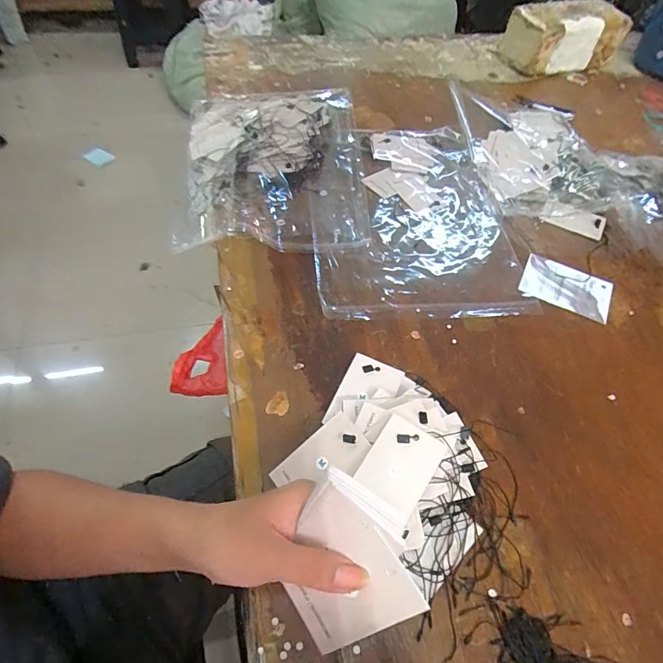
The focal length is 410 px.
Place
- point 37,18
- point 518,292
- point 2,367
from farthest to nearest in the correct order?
1. point 37,18
2. point 2,367
3. point 518,292

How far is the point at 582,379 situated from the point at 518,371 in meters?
0.07

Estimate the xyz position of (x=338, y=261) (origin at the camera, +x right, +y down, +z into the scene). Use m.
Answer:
(0.008, -0.082, 0.493)

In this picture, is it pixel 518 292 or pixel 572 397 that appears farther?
pixel 518 292

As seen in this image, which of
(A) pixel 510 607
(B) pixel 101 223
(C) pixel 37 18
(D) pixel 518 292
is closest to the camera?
(A) pixel 510 607

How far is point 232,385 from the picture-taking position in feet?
1.27

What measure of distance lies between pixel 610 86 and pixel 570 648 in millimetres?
902

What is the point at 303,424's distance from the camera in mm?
364

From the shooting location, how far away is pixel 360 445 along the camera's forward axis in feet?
1.09

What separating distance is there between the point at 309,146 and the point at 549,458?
0.49 m

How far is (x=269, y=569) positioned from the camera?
0.750 feet

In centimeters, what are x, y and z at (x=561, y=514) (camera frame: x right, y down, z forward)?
(19.4, 15.5, 33.7)

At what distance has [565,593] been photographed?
0.995 ft

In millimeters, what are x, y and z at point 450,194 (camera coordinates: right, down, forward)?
(164, -186, 573)

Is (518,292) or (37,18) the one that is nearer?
(518,292)

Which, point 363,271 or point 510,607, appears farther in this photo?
point 363,271

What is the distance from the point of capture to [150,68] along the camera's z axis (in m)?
2.01

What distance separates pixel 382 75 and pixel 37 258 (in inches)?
63.12

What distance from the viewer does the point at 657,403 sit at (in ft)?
1.32

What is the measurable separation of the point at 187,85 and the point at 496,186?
1799 mm

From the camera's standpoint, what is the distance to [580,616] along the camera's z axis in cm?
29.4

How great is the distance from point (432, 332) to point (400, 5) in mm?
1799

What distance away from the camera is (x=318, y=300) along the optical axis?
45.3 cm
